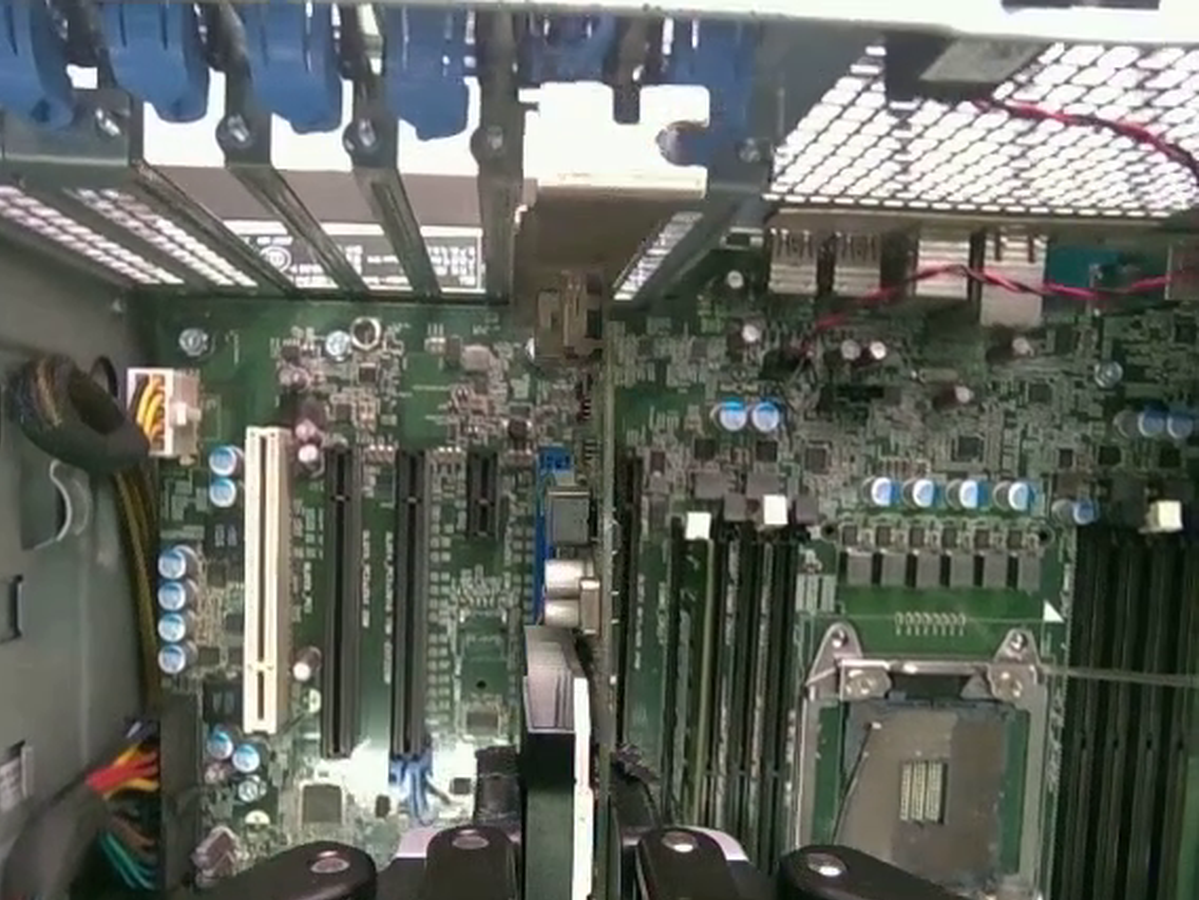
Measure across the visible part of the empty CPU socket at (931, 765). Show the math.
Actual size ≈ 7.7 cm
Endpoints: (798, 756), (1044, 773)
Apparent size = √((1044 - 798)² + (773 - 756)²) = 247 px
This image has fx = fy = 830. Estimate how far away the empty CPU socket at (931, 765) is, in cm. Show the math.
Depth = focal length · actual size / apparent size = 830 · 7.7 / 247 = 25.9 cm
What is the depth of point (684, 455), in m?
0.245
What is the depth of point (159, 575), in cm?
23.7
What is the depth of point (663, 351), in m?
0.243
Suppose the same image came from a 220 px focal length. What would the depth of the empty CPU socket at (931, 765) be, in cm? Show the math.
Depth = focal length · actual size / apparent size = 220 · 7.7 / 247 = 6.9 cm
